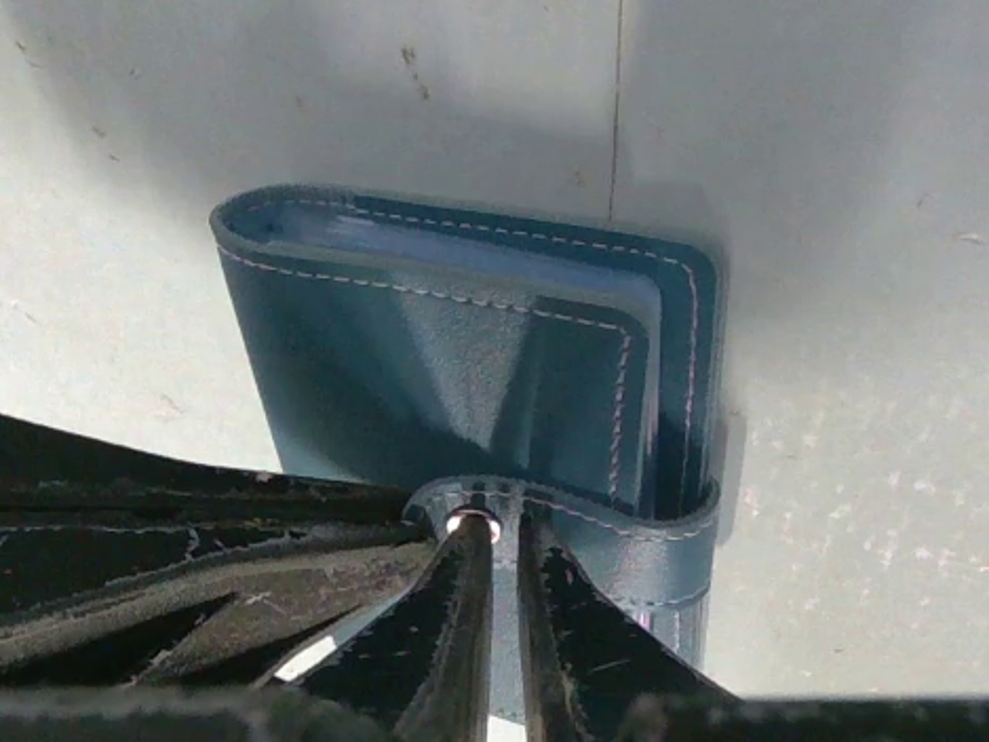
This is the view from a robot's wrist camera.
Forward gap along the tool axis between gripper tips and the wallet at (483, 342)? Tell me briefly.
0.010 m from the fingertips.

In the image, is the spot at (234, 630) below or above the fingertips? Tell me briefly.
The spot at (234, 630) appears below the fingertips in the image.

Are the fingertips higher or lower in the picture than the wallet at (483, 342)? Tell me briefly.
In the picture, the fingertips appear lower than the wallet at (483, 342).

